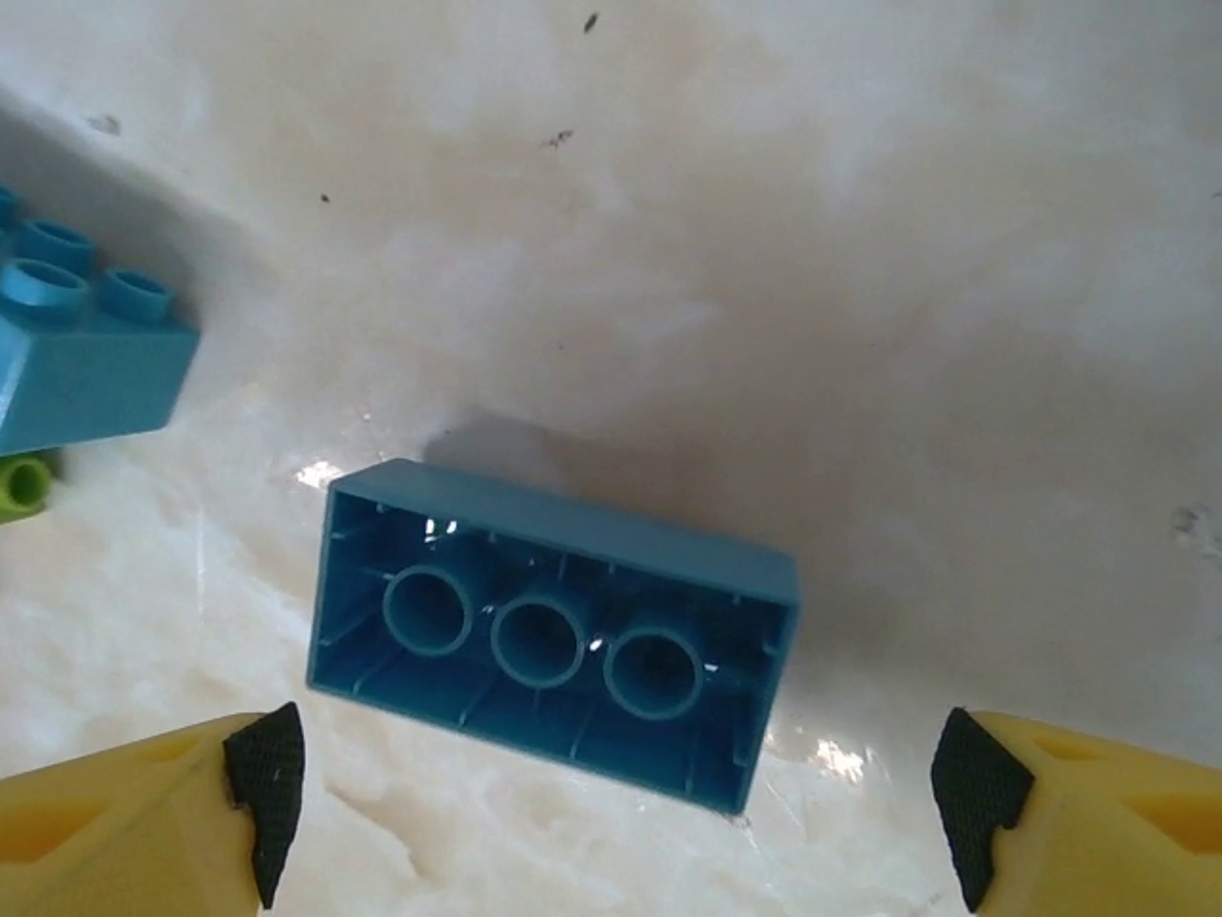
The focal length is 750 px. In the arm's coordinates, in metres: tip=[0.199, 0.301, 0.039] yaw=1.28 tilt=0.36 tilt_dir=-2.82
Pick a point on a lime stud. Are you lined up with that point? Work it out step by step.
Lime stud: at (21, 490)
Going straight down, the gripper lands at: (629, 716)
Gap right in the image ≈ -0.110 m
Gap up in the image ≈ 0.027 m
Image right, in the arm's axes = (cos(yaw), sin(yaw)) = (cos(1.28), sin(1.28)) = (0.287, 0.958)
Image up, in the arm's axes = (-sin(yaw), cos(yaw)) = (-0.958, 0.287)
Move = gap right * image right + gap up * image up = -0.110 * (0.287, 0.958) + 0.027 * (-0.958, 0.287) = (-0.057, -0.098) m
Goal = tip + move = (0.199, 0.301) + (-0.057, -0.098) = (0.142, 0.203) m
Distance to move = sqrt((-0.057)^2 + (-0.098)^2) = 0.113 m
Lined up (within 0.02 m)? 0.113 >= 0.02, so no
